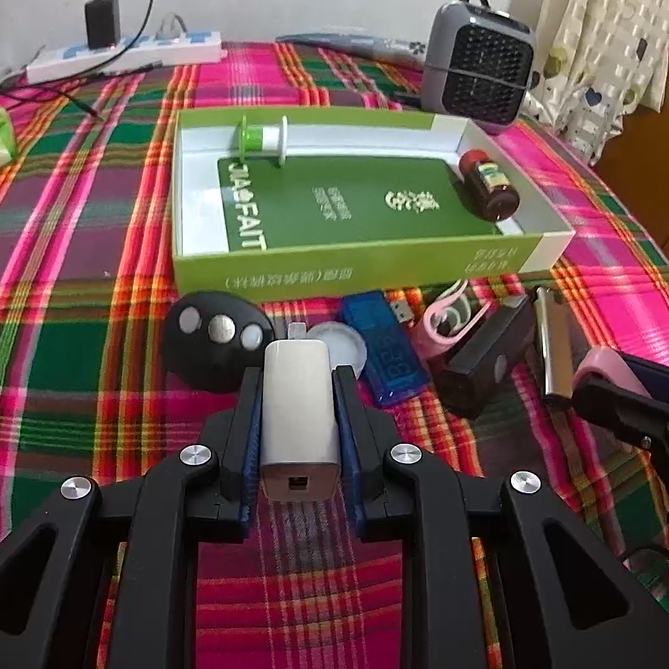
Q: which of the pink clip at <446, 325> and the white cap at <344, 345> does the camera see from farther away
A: the pink clip
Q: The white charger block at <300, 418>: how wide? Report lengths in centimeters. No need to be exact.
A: 2 cm
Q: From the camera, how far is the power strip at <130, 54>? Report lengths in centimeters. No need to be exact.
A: 38 cm
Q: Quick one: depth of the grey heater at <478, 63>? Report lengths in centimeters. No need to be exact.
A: 30 cm
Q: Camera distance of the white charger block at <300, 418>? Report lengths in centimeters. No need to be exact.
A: 10 cm
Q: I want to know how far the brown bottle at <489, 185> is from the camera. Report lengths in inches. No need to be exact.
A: 9 in
